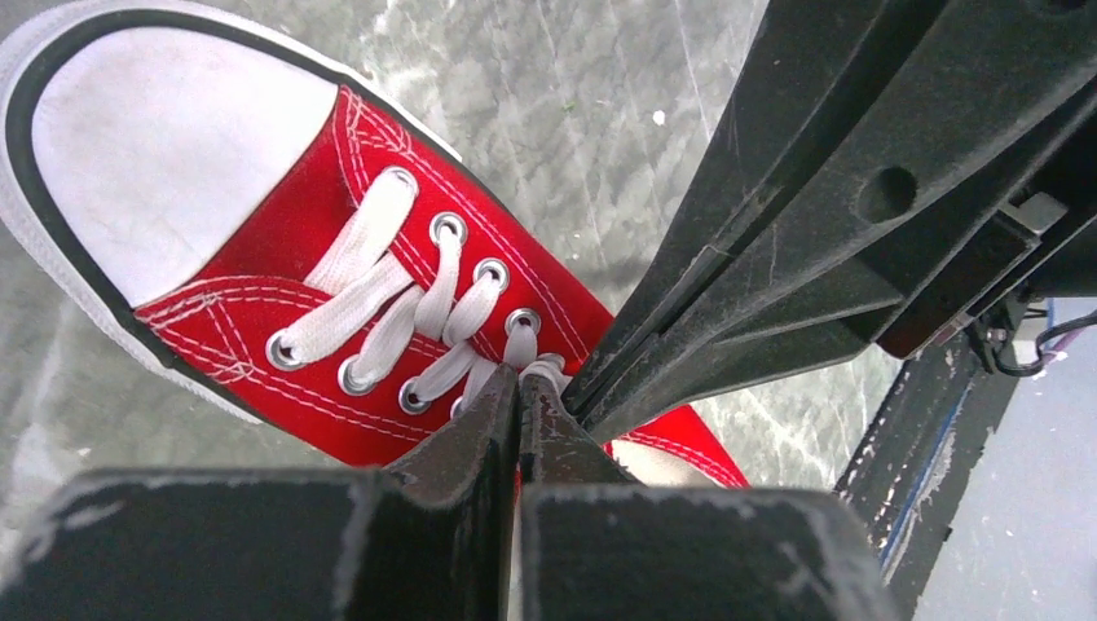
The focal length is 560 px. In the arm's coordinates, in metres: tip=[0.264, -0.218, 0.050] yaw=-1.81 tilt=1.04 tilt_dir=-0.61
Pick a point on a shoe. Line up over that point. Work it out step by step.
Shoe: at (268, 232)
Going straight down, the gripper lands at: (524, 379)
Gap right in the image ≈ -0.062 m
Gap up in the image ≈ 0.033 m
Image right, in the arm's axes = (cos(yaw), sin(yaw)) = (cos(-1.81), sin(-1.81)) = (-0.237, -0.972)
Image up, in the arm's axes = (-sin(yaw), cos(yaw)) = (0.972, -0.237)
Move = gap right × image right + gap up × image up = -0.062 × (-0.237, -0.972) + 0.033 × (0.972, -0.237) = (0.047, 0.052) m
Goal = tip + move = (0.264, -0.218) + (0.047, 0.052) = (0.311, -0.166) m
Length of the move = √(0.047² + 0.052²) = 0.070 m
Lined up before moving (within 0.02 m)? 0.070 ≥ 0.02, so no
